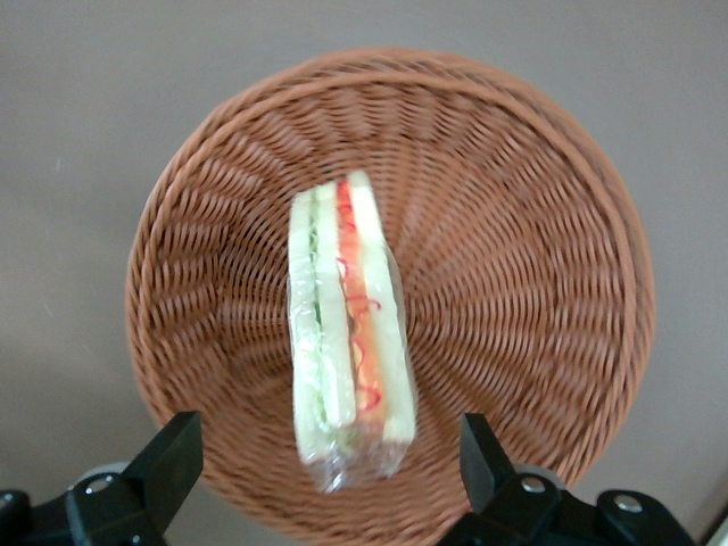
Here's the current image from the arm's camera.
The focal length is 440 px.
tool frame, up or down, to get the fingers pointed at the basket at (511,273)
up
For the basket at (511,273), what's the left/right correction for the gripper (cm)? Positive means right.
+10.4
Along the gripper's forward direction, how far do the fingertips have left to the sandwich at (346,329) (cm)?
3.6
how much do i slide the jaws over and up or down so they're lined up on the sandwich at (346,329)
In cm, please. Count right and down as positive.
(+0.3, -2.5)
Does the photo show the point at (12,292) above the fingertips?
yes
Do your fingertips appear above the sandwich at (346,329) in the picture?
no
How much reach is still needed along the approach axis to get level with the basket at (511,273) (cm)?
12.1
